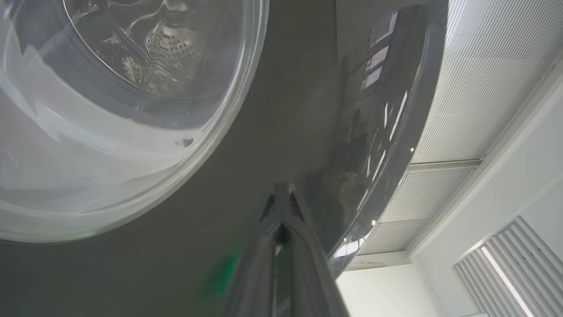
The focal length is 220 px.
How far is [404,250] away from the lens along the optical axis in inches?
111.11

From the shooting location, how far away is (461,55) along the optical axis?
4.488 feet

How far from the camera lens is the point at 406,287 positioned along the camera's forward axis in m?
2.418

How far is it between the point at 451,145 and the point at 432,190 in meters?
0.549

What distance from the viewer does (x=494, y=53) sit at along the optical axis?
53.58 inches

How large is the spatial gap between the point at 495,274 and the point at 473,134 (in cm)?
128.1

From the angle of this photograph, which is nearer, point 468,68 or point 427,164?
point 468,68

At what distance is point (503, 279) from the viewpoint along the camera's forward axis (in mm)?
1786

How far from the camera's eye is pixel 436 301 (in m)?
2.311

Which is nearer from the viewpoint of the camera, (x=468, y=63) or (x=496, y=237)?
(x=468, y=63)

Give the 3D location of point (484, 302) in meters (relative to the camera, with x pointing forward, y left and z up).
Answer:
(1.908, -1.867, -1.238)

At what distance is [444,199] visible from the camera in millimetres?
2268

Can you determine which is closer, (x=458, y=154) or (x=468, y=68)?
(x=468, y=68)

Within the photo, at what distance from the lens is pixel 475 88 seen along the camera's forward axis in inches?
59.55

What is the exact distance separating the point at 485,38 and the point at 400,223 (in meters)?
1.866

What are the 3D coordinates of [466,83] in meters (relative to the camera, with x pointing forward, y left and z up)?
(1.492, -1.307, 0.615)

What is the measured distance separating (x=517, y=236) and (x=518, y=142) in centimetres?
78.6

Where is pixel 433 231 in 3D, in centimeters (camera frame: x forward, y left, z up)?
(241.9, -171.3, -70.5)

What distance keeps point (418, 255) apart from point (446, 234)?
0.494 meters

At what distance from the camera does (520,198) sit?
170.2 cm

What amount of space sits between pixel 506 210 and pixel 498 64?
1.233 metres
